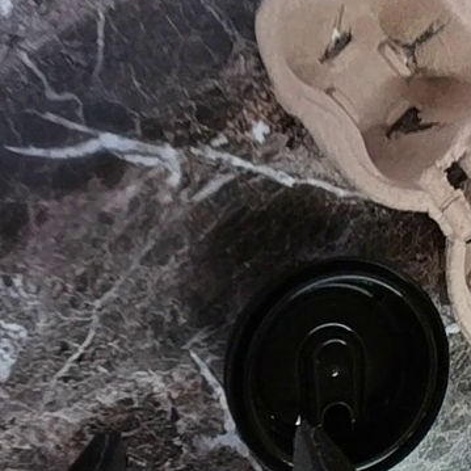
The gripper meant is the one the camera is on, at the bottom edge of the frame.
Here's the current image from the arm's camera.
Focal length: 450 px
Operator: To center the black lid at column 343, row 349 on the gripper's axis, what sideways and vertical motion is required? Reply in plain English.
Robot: It's 5.6 cm right and 3.4 cm down in the gripper's frame.
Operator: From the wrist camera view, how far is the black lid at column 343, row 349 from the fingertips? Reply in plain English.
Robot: Approximately 9.8 cm.
